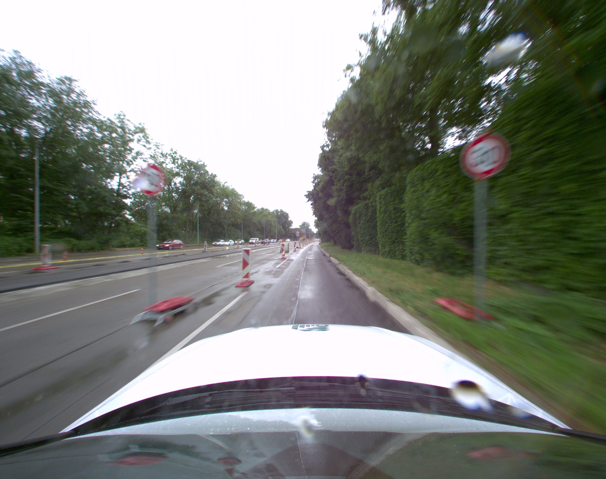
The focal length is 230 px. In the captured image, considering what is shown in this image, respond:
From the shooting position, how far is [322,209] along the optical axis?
28.1 metres

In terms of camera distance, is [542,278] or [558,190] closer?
[558,190]

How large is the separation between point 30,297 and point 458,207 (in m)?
13.4

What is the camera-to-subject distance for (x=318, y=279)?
8.53 meters

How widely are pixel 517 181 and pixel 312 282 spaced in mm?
5976

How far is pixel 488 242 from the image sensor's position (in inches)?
243

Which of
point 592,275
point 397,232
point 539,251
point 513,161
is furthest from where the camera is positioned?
point 397,232

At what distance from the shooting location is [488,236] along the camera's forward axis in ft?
20.2

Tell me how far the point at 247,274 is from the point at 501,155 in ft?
23.8

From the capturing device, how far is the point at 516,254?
17.7 ft

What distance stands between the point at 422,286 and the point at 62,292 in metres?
10.3

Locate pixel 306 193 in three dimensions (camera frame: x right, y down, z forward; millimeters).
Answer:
(-149, -5671, 29281)

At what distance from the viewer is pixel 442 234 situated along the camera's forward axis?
23.3 feet

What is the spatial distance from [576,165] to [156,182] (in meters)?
7.76

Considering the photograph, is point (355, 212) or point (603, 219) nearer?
point (603, 219)

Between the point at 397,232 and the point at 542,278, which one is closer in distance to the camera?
the point at 542,278

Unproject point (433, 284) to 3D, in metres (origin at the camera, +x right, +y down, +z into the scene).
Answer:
(3.15, 1.14, 5.65)

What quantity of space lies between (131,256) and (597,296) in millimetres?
26534

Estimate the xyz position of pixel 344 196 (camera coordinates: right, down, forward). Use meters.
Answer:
(3.58, -3.98, 22.08)

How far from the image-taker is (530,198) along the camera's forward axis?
15.7 feet

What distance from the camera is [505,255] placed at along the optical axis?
5549 millimetres

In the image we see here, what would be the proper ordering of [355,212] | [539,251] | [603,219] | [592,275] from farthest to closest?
[355,212] → [539,251] → [592,275] → [603,219]

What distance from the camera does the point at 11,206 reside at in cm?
2104
